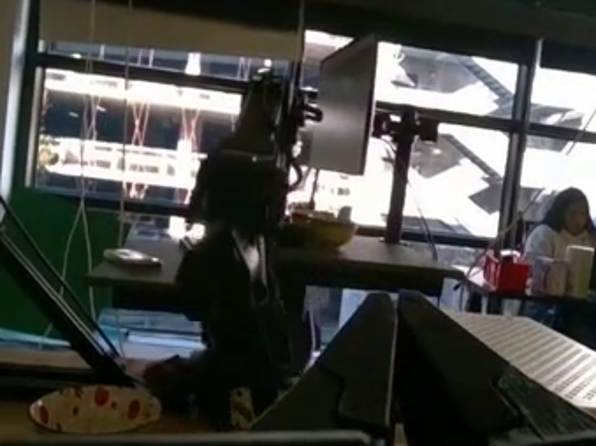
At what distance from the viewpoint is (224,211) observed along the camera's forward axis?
1.659ft

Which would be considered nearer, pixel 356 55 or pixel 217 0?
pixel 356 55

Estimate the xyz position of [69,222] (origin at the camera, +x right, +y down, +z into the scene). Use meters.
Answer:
(-1.263, -0.006, 3.278)

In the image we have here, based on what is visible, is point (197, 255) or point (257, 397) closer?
point (197, 255)

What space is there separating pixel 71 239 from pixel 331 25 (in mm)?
1892

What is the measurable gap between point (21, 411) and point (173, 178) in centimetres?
281.5

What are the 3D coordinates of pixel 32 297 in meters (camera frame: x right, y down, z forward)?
(-0.312, 0.088, 0.700)

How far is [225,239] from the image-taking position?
0.462 m

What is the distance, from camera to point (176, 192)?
342.2 cm

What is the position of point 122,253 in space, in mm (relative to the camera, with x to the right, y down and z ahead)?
(-402, 70, 1351)

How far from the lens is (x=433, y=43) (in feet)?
10.995

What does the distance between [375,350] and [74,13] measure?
11.883 ft

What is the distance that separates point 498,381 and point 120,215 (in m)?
3.537

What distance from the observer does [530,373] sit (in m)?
0.484

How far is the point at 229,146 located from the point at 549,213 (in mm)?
2988

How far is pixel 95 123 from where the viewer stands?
3.384 m

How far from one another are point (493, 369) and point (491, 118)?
3.592 meters

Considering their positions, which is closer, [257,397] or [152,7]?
[257,397]

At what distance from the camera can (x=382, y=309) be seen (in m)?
0.094

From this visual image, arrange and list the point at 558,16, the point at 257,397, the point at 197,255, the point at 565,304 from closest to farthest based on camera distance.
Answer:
the point at 197,255
the point at 257,397
the point at 565,304
the point at 558,16

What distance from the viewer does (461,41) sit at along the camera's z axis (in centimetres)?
335.1

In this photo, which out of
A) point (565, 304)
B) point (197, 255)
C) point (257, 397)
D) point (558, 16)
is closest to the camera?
point (197, 255)

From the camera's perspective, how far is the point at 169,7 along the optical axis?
10.755 feet
